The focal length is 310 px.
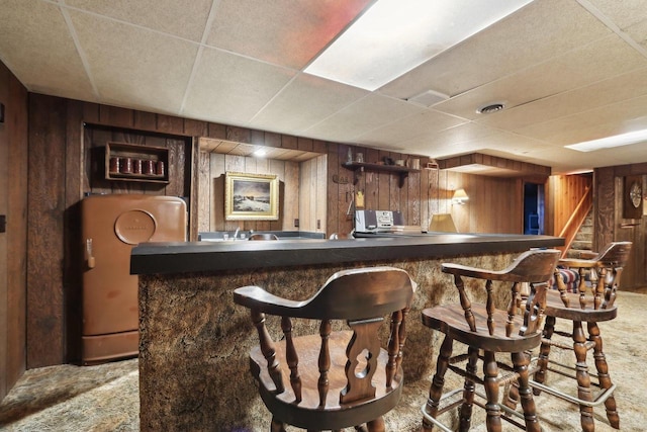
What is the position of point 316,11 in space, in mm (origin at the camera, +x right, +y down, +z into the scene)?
(-34, -1050, 1591)

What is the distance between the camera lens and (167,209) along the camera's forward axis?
2887mm

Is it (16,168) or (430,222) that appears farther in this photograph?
(430,222)

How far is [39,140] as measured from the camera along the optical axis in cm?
262

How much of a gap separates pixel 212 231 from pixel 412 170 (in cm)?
312

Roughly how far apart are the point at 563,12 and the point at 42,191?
3839mm

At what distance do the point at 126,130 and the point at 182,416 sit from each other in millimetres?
2900

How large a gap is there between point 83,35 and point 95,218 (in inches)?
56.6

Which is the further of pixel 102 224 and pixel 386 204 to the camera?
pixel 386 204

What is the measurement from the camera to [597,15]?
1.59 meters

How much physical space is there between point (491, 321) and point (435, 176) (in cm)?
452

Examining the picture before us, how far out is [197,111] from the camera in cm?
307

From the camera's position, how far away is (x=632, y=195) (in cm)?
554

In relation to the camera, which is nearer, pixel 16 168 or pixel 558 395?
pixel 558 395

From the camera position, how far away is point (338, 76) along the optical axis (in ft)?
7.62

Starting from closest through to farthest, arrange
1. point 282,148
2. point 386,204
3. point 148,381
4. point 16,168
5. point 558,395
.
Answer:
point 148,381 < point 558,395 < point 16,168 < point 282,148 < point 386,204

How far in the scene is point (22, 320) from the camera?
248 cm

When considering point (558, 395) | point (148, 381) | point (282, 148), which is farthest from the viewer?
point (282, 148)

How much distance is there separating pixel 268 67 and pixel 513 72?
1.73 metres

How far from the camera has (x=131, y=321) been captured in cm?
270

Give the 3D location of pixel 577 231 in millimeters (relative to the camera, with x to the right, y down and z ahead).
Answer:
(5497, 328, 6691)

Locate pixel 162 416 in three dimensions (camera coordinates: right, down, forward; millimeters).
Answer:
(-564, 700, 1082)

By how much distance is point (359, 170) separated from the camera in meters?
4.46
